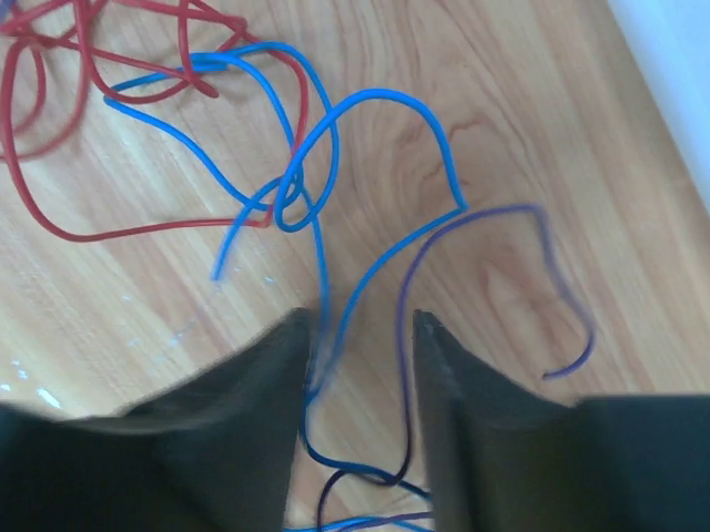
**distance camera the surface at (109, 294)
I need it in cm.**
15.1 centimeters

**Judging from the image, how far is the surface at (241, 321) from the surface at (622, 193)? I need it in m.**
0.126 meters

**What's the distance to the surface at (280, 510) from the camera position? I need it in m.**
0.099 meters

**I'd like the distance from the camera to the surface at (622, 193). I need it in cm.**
14.3 centimeters

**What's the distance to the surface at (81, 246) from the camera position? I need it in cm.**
14.8 centimeters

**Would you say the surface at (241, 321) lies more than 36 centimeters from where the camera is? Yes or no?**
No

